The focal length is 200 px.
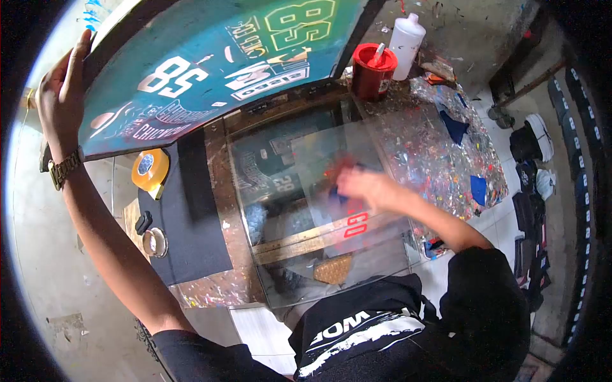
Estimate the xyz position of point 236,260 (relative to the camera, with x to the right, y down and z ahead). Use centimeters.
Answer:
(-19.0, 17.4, 46.9)

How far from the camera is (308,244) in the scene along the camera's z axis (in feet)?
1.517

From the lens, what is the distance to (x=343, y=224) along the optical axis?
0.457 m

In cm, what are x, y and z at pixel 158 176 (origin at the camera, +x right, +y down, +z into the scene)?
(-48.5, -5.7, 49.7)

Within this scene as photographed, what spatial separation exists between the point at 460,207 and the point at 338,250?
1.175ft

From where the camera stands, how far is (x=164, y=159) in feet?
1.686

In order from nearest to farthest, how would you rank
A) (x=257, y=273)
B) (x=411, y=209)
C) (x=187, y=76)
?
(x=187, y=76)
(x=411, y=209)
(x=257, y=273)

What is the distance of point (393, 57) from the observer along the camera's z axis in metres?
0.367

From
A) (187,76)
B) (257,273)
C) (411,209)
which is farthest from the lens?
(257,273)

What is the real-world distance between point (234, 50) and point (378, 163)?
0.406 m

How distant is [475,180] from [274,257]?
0.611 meters

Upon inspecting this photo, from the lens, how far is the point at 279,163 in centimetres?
73.0

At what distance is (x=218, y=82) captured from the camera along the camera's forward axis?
0.263 metres

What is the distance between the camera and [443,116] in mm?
464

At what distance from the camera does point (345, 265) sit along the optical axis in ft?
2.014

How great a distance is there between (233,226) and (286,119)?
36.1 cm

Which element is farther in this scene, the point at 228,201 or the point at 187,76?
the point at 228,201

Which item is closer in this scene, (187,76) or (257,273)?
(187,76)

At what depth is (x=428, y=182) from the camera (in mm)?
443

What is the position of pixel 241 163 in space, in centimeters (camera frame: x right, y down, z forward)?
(-25.3, -11.7, 70.0)

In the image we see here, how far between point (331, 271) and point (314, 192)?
1.012 ft

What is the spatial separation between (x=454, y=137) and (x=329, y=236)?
1.547 feet

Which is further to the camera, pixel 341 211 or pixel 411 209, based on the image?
pixel 341 211
